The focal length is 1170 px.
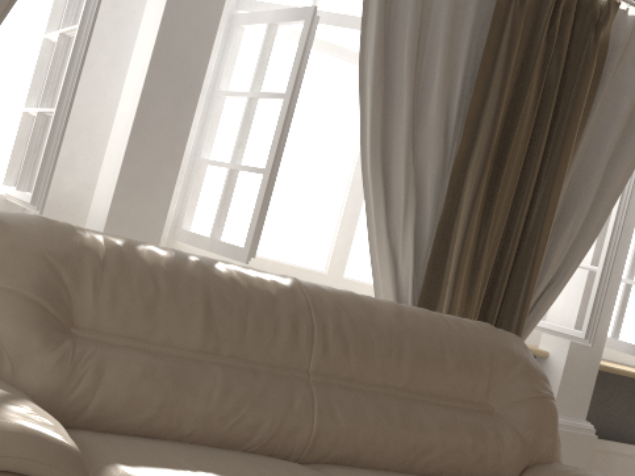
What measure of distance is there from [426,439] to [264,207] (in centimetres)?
116

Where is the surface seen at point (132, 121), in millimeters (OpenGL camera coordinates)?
(-616, 391, -4012)

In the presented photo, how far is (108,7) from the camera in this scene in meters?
4.29

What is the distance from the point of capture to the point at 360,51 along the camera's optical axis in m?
3.97

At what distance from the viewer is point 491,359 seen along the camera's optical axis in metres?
3.46

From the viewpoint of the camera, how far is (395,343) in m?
3.28

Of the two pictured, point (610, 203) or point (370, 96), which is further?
point (610, 203)

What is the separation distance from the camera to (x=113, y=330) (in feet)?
9.43

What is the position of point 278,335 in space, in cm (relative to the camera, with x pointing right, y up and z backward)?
(-10, -26, -309)

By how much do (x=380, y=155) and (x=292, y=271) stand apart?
99 centimetres

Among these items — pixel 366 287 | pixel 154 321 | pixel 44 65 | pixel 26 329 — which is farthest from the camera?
pixel 366 287

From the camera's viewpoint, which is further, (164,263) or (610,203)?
(610,203)

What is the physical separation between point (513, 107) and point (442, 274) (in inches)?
26.1

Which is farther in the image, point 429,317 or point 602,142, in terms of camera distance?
point 602,142

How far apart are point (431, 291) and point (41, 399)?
1753 millimetres

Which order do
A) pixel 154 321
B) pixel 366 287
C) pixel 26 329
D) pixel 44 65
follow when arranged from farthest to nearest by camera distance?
pixel 366 287 → pixel 44 65 → pixel 154 321 → pixel 26 329

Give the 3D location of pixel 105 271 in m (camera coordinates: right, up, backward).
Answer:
(-0.51, -0.08, -2.91)

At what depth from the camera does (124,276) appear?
2.93 meters

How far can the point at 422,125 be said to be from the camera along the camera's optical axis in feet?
13.5

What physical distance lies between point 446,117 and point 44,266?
70.5 inches

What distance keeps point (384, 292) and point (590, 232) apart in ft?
3.11

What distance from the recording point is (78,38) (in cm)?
370

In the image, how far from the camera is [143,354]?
2.87 m
